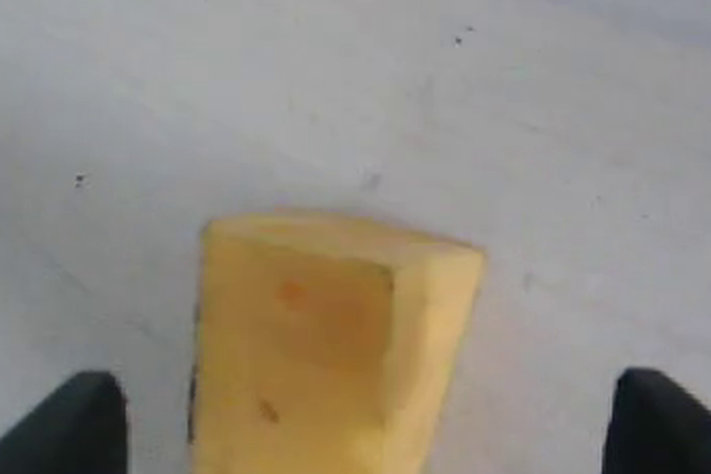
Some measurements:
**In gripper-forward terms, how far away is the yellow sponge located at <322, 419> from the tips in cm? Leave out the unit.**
2.8

